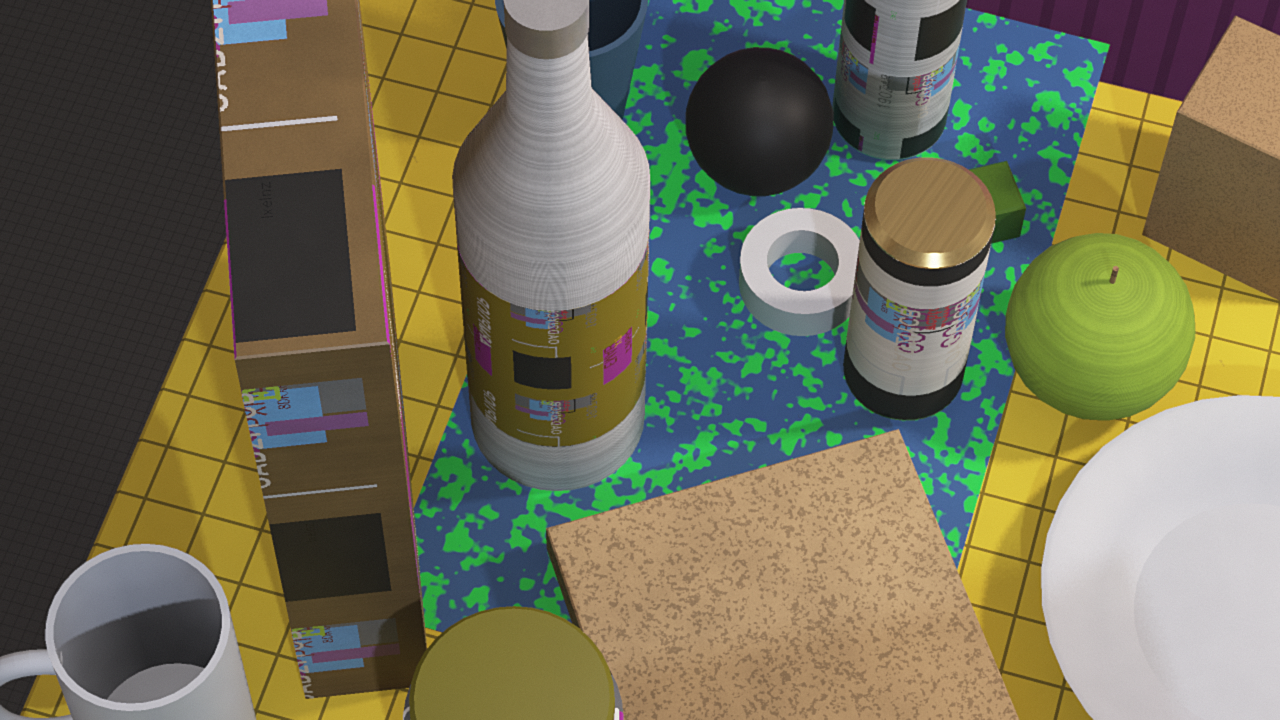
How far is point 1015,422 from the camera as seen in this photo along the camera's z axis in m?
1.332

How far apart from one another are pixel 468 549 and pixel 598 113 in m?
0.247

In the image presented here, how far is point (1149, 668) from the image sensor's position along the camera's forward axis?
1268 mm

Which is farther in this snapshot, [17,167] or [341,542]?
[17,167]

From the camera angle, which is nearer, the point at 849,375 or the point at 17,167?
the point at 849,375

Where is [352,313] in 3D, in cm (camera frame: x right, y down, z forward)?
(-9.7, -1.6, 102.9)

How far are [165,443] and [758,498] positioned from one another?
0.259m

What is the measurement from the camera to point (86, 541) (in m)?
2.204

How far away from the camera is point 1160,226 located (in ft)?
4.486

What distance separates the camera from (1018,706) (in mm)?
1264

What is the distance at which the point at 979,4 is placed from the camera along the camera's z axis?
1.917 m

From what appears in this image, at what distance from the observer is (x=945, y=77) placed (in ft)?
4.443

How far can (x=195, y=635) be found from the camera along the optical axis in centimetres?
123.7

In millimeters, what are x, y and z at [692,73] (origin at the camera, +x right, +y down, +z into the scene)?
(24, -134, 1423)

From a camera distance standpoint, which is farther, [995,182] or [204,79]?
[204,79]

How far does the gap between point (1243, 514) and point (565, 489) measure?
291mm

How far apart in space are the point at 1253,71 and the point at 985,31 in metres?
0.168
